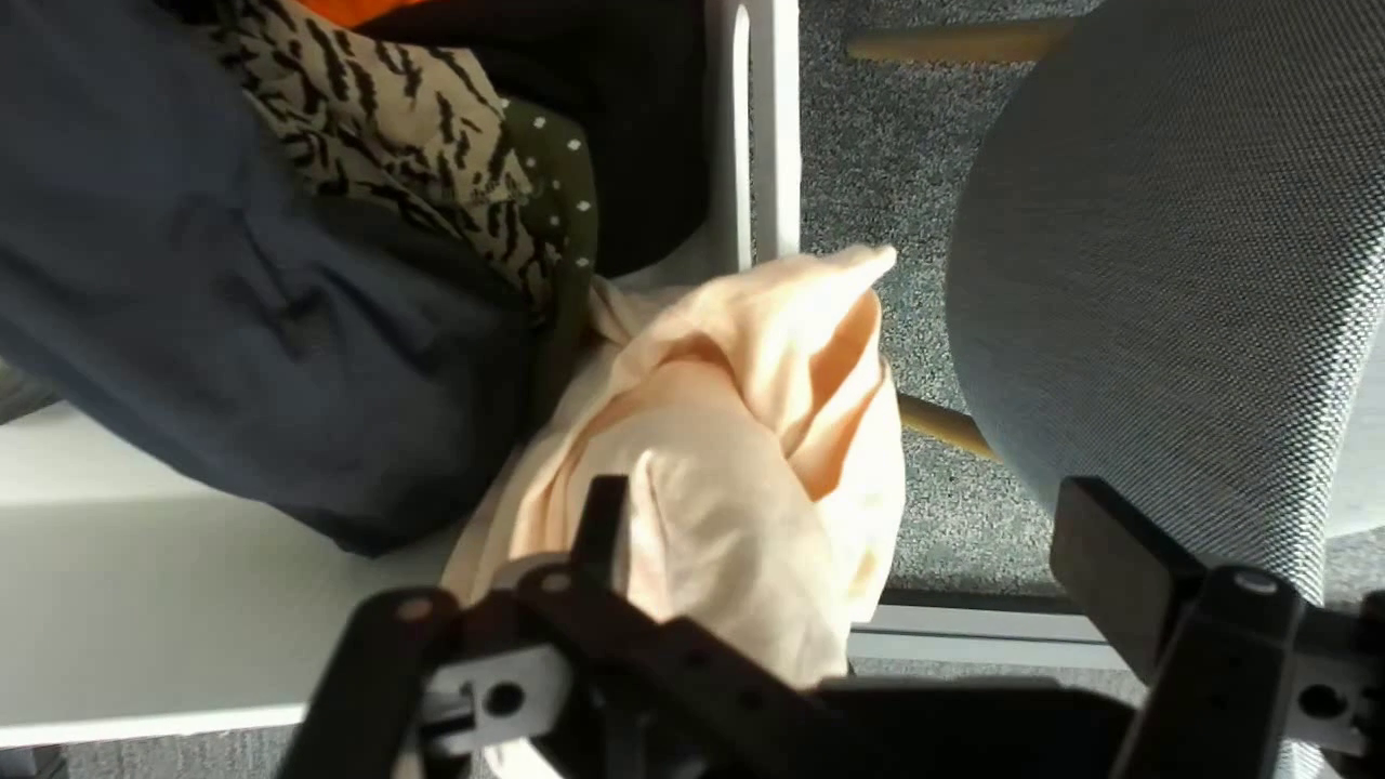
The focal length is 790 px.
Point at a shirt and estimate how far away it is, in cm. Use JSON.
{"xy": [726, 475], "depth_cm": 18.6}
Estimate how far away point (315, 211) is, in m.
0.21
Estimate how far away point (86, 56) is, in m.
0.16
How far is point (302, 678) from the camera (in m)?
0.26
